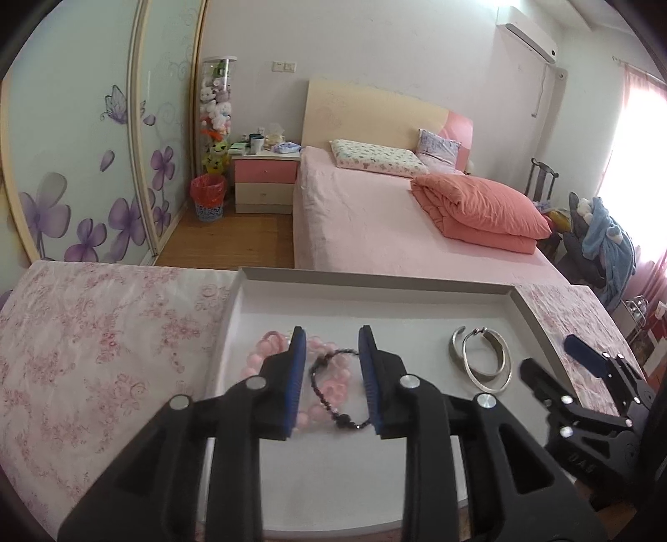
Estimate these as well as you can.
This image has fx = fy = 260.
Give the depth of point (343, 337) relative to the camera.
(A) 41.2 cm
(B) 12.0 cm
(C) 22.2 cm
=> (C) 22.2 cm
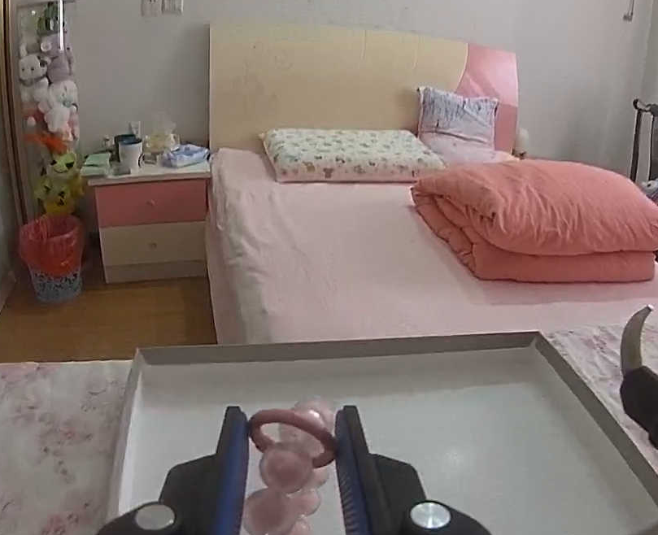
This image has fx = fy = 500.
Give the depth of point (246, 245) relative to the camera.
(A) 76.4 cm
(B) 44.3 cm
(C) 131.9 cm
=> (C) 131.9 cm
